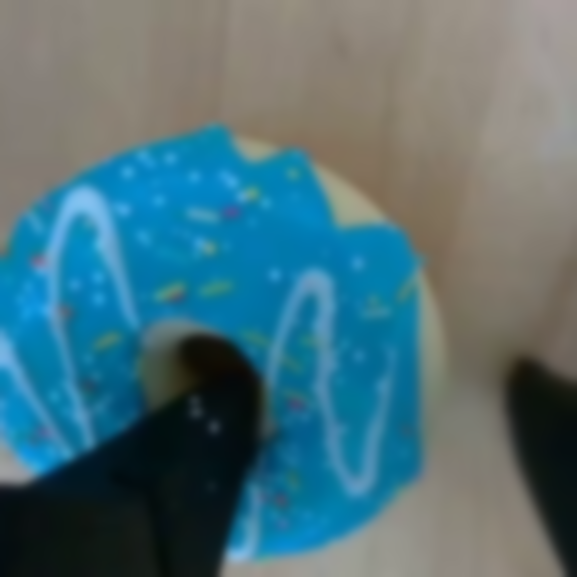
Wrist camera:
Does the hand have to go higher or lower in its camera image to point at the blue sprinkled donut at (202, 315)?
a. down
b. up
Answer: b. up
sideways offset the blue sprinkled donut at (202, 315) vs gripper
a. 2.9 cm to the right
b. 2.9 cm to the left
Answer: b. 2.9 cm to the left
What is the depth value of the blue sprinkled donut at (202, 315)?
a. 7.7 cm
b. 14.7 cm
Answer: a. 7.7 cm
